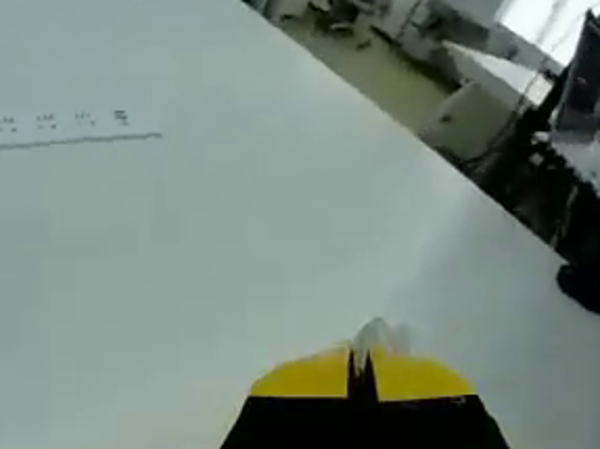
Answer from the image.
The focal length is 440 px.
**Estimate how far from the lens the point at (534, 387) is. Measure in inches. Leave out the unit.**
14.3

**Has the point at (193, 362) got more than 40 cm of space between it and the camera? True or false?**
false

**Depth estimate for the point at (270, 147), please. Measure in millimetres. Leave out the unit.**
511

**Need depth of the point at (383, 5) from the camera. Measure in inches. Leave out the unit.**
168.0

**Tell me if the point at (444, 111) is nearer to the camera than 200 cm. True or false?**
false

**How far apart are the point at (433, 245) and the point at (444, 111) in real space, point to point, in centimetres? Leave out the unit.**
315.5

